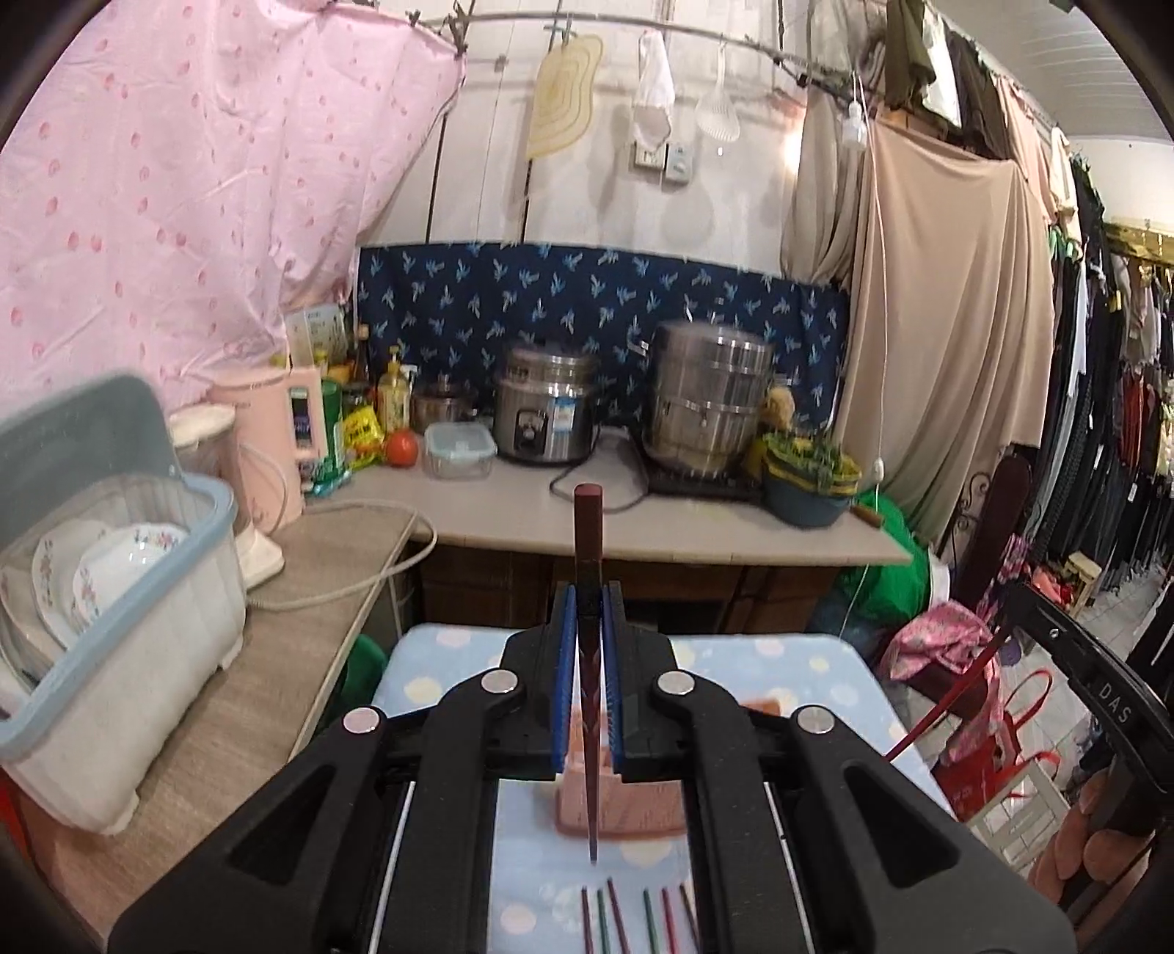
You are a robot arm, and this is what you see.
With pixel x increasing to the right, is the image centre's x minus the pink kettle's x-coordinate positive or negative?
positive

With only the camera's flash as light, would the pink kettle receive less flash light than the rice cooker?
no

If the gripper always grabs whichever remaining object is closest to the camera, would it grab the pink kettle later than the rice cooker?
no

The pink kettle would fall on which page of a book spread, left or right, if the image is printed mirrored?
right

